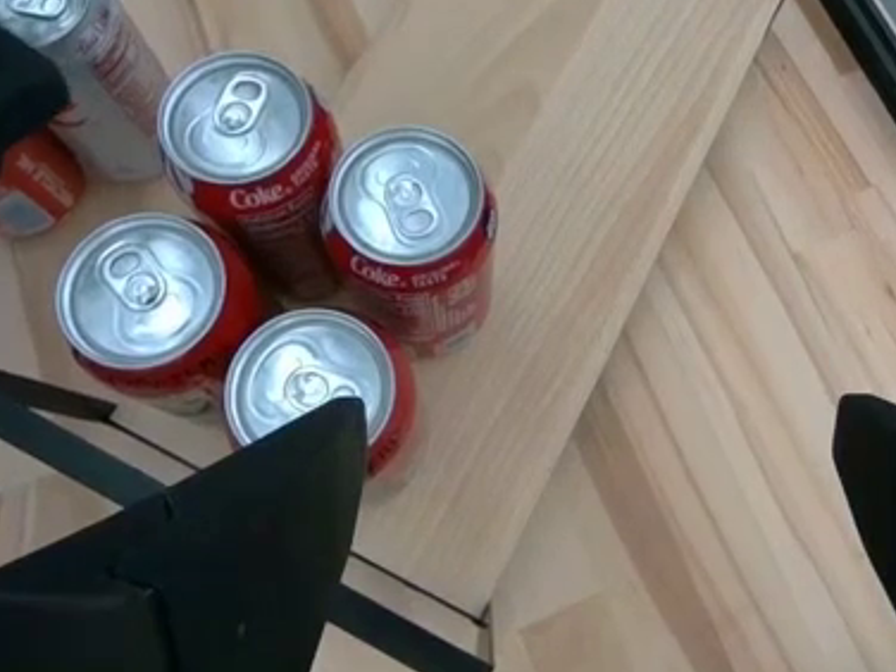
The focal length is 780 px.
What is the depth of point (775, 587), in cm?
40.6
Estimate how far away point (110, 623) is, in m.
0.05
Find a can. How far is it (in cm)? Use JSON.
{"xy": [408, 222], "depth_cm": 27.4}
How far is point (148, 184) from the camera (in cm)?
44.6
